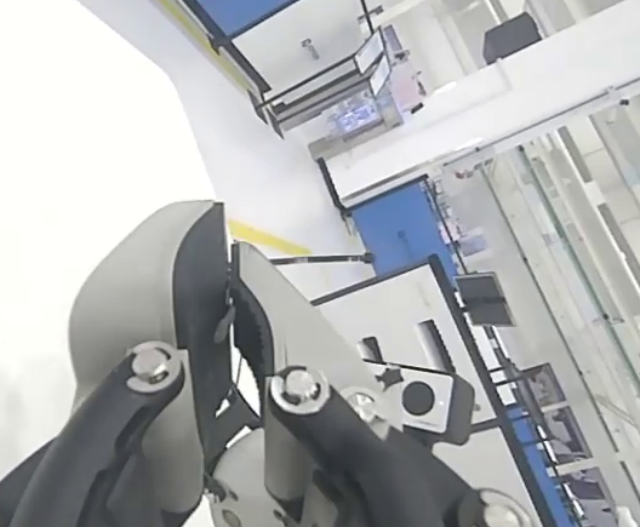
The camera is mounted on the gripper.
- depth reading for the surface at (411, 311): 101.1 centimeters
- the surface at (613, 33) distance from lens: 287.2 centimeters
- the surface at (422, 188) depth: 399.0 centimeters
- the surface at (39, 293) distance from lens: 31.7 centimeters
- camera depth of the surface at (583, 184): 451.9 centimeters
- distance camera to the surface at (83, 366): 9.7 centimeters
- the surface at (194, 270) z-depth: 10.9 centimeters
